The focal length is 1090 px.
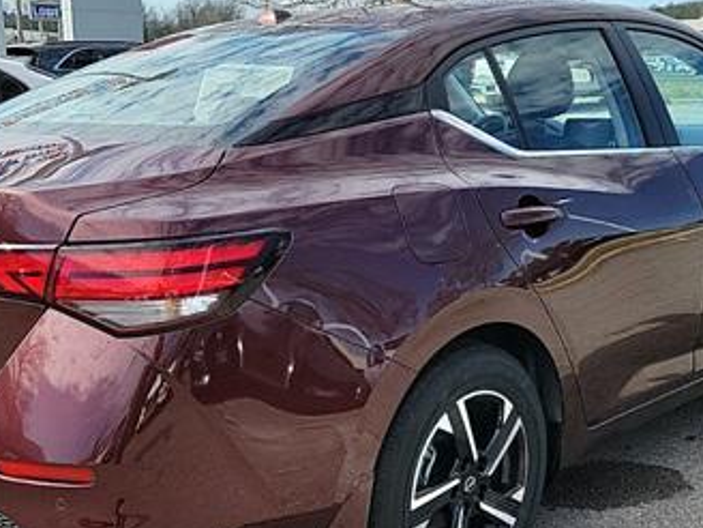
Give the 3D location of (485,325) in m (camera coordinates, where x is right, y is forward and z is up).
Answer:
(0.33, 2.72, -0.15)

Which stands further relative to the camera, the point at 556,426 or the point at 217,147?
the point at 556,426

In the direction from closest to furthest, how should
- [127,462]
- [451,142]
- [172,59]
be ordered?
[127,462] < [451,142] < [172,59]

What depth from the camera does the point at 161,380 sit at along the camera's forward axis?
2.14 meters

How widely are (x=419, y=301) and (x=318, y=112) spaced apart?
53 cm

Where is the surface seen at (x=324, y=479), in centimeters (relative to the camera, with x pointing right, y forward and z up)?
(-6, 239, -47)

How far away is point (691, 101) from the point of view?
12.7 ft

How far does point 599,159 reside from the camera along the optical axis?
324cm

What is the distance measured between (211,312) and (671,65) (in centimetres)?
234

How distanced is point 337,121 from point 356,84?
15cm

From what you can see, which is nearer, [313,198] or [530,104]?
[313,198]

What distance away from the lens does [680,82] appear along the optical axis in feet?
12.6

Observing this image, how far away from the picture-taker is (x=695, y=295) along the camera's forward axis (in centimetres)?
352

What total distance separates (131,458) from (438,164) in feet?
3.58

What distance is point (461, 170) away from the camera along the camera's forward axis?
278cm

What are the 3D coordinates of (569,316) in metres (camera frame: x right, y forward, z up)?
(0.60, 2.99, -0.14)

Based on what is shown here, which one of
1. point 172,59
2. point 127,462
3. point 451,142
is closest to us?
point 127,462

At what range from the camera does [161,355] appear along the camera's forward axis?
2.15 m

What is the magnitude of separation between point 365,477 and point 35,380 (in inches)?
30.1

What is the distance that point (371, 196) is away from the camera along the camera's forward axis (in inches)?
99.0

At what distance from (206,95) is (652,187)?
139 cm

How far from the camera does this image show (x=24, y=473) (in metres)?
2.20

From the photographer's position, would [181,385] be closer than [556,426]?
Yes
